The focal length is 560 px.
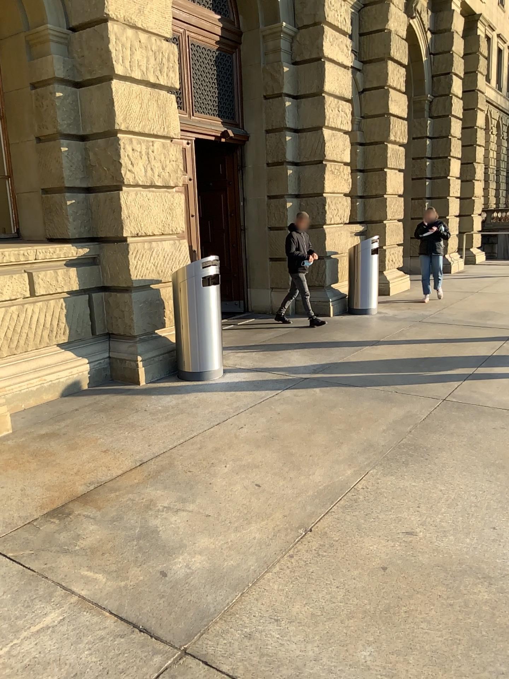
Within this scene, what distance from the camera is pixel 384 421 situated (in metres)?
4.49

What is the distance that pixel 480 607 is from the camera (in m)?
2.40

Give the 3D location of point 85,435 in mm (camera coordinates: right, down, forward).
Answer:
(-1359, 830, 4535)

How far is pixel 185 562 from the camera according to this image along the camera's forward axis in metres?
2.78

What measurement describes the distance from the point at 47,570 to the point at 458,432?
293 cm

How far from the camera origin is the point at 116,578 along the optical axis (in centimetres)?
266

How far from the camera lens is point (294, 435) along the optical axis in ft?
14.2

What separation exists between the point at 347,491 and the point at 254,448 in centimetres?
89

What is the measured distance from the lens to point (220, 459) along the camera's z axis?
395 centimetres

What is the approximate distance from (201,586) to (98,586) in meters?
0.48

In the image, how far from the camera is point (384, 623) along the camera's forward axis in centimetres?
234

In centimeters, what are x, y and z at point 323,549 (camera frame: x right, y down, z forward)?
(35, 110, 284)

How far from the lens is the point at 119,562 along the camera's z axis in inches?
110

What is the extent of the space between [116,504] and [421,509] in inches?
69.9

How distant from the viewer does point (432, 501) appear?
10.6 ft

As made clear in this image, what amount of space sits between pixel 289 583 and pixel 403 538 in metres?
0.69

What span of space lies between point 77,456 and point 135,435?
1.72 ft

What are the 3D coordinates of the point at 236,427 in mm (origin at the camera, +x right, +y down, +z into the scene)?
(-141, 767, 4543)
